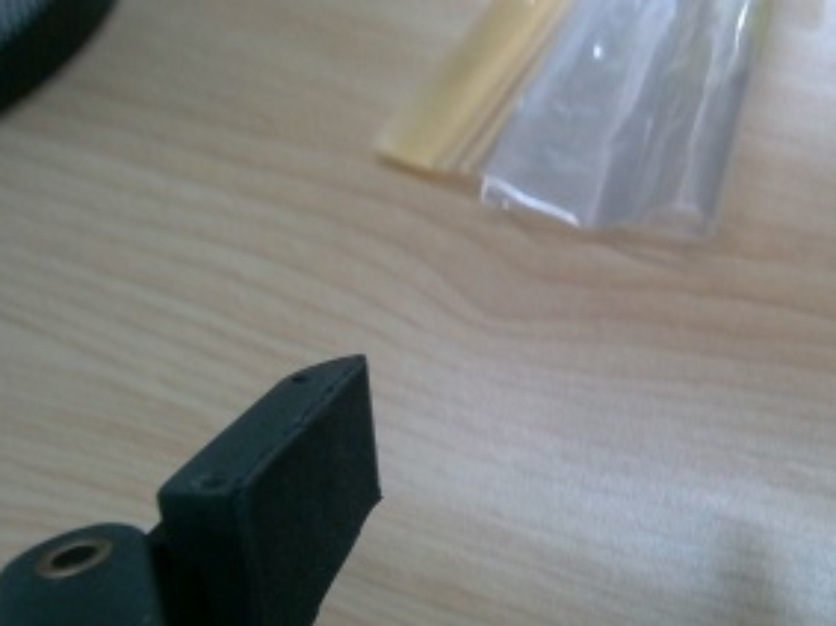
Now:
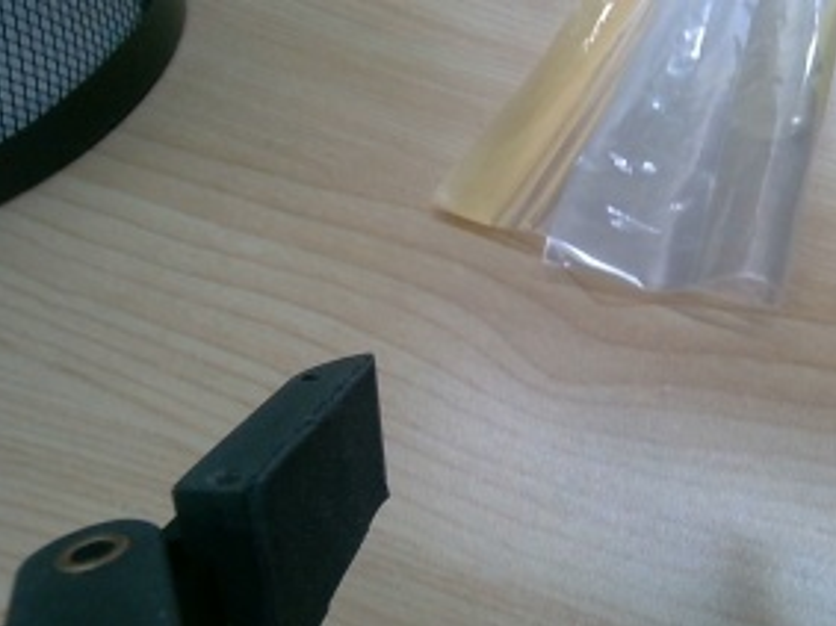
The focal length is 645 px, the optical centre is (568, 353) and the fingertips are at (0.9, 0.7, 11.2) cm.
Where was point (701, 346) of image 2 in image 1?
[637, 282]
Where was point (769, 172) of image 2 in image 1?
[704, 113]
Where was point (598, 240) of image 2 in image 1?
[536, 181]
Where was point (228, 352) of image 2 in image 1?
[169, 296]
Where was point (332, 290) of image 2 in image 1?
[273, 235]
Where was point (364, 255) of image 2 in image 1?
[306, 200]
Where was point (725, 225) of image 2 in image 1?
[659, 164]
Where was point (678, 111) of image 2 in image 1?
[618, 57]
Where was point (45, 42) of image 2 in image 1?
out of view
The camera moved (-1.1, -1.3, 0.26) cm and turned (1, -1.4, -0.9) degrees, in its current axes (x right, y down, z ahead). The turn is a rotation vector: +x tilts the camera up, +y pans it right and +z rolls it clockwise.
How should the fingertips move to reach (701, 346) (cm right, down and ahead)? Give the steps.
Match in image 1: (637, 282)
Lens distortion: small
Without the rotation = (637, 282) rotated by (-1, 1.4, 0.9) degrees = (654, 294)
Disparity in y = 294 - 346 = -52 px
Pixels from centre = 294 - 353 = -59 px
Depth = (focal length * move down - pixels from centre * move ahead) / disparity = (645 * (-1.3) - (-59) * 0.26) / (-52) = (-838.5 - (-15.34)) / (-52) = -823.16 / (-52) = 15.8 cm
Right of the camera = (x - centre x) * depth / focal length = (701 - 568) * 15.8 / 645 = 3.3 cm
Down from the camera = (y - centre y) * depth / focal length = (346 - 353) * 15.8 / 645 = -0.2 cm
From the fingertips = (right, down, depth) - fingertips = (3.3, -0.2, 15.8) - (0.9, 0.7, 11.2) = (2.4, -0.9, 4.6) cm
Between the fingers? no
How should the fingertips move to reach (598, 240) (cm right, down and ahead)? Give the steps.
Match in image 1: (536, 181)
Lens distortion: small
Without the rotation = (536, 181) rotated by (-1, 1.4, 0.9) degrees = (554, 193)
Disparity in y = 193 - 240 = -47 px
Pixels from centre = 193 - 353 = -160 px
Depth = (focal length * move down - pixels from centre * move ahead) / disparity = (645 * (-1.3) - (-160) * 0.26) / (-47) = (-838.5 - (-41.6)) / (-47) = -796.9 / (-47) = 17.0 cm
Right of the camera = (x - centre x) * depth / focal length = (598 - 568) * 17.0 / 645 = 0.8 cm
Down from the camera = (y - centre y) * depth / focal length = (240 - 353) * 17.0 / 645 = -3.0 cm
From the fingertips = (right, down, depth) - fingertips = (0.8, -3.0, 17.0) - (0.9, 0.7, 11.2) = (-0.1, -3.7, 5.8) cm
Between the fingers? no
